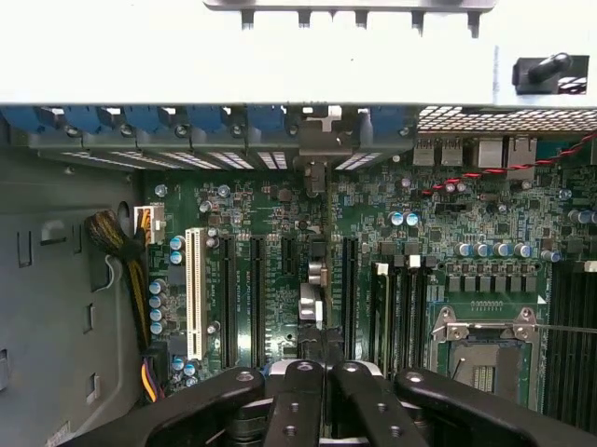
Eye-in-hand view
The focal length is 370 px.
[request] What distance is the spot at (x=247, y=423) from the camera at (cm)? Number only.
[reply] 9.5
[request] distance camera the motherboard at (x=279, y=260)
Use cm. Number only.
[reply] 24.8
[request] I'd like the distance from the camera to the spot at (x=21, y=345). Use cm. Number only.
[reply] 14.3
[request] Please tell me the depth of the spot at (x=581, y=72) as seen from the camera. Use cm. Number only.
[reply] 9.5
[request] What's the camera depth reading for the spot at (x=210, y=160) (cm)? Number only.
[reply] 18.2
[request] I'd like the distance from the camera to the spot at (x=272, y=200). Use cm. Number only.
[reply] 24.6
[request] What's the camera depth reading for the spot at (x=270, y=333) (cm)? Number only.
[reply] 25.1
